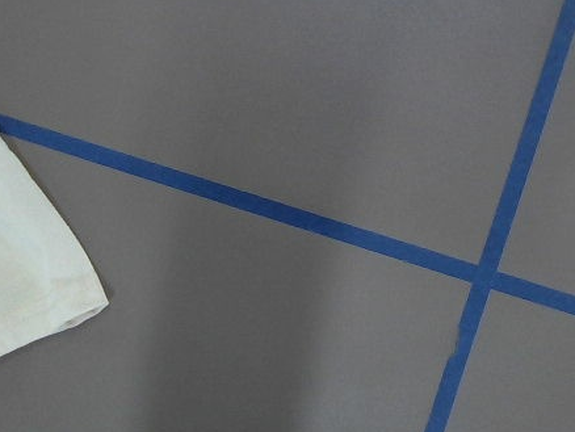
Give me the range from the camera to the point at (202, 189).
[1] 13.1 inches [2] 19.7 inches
[1]
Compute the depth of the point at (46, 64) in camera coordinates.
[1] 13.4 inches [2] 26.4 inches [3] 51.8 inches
[1]
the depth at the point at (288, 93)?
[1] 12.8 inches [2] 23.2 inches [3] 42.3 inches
[1]
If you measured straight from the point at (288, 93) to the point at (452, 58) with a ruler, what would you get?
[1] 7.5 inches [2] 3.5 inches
[2]
